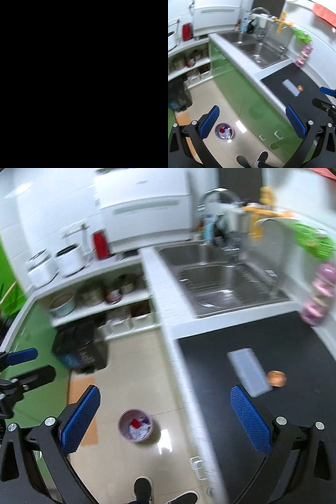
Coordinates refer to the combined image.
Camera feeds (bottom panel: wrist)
Of the point at x=288, y=407 and the small lilac bin @ x=135, y=429, which sits deeper in the scene?
(a) the point at x=288, y=407
(b) the small lilac bin @ x=135, y=429
b
The point at x=76, y=364 — depth?
(a) 47.3 in
(b) 76.0 in
(c) 122.1 in
(d) 196.3 in
a
distance camera the point at x=173, y=427
(a) 59.3 in
(b) 37.1 in
b
Which sits closer to the camera, the point at x=295, y=349 or the point at x=46, y=256, in this frame?
(a) the point at x=46, y=256
(b) the point at x=295, y=349
b
Tell me the distance from the viewpoint to the point at x=138, y=313.
(a) 14.3 in
(b) 58.7 in
(c) 29.0 in
b
Compute the depth of the point at x=141, y=272 in camera coordinates.
(a) 18.9 in
(b) 53.1 in
(c) 31.6 in
b
What distance separates the point at x=295, y=349 from the small lilac bin @ x=135, y=429?
(a) 5.3 in
(b) 38.5 in
(c) 10.2 in
(d) 19.9 in
b
